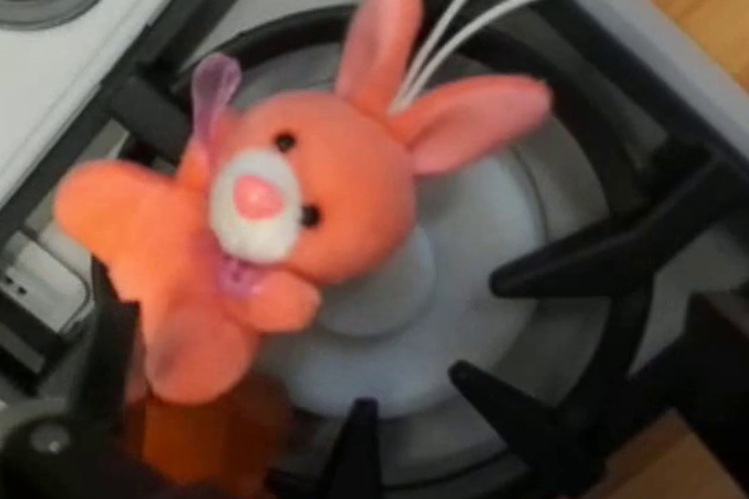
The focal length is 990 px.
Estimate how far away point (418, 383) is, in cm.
21.4
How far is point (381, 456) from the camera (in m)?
0.222
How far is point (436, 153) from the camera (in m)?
0.171
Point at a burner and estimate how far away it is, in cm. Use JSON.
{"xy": [458, 291], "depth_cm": 20.6}
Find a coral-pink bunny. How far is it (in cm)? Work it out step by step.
Location: (322, 183)
Endpoints: (197, 70), (367, 273)
Span in the image = sqrt((367 - 197)^2 + (273 - 70)^2) = 265 px
True span: about 4.6 cm
Depth = focal length * true span / span in the image = 990 * 4.6 / 265 = 17.2 cm
